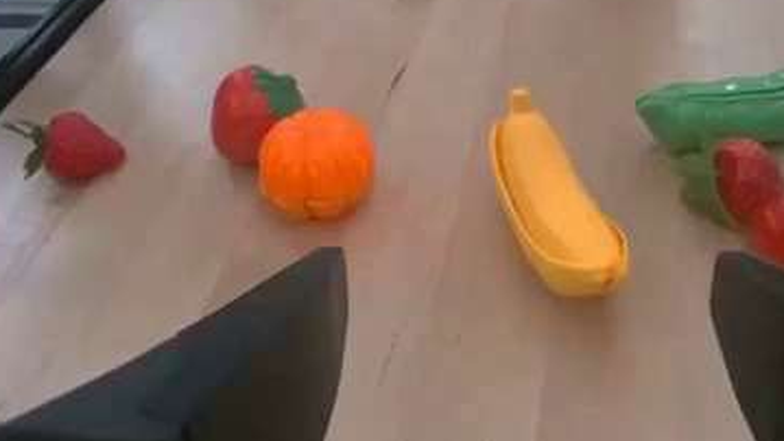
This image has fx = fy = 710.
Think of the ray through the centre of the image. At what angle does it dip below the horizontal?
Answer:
48 degrees
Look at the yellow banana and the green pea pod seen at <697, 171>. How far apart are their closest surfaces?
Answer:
47 millimeters
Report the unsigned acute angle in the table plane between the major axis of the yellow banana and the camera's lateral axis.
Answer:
74 degrees
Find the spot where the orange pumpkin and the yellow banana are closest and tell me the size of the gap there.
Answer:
55 millimeters
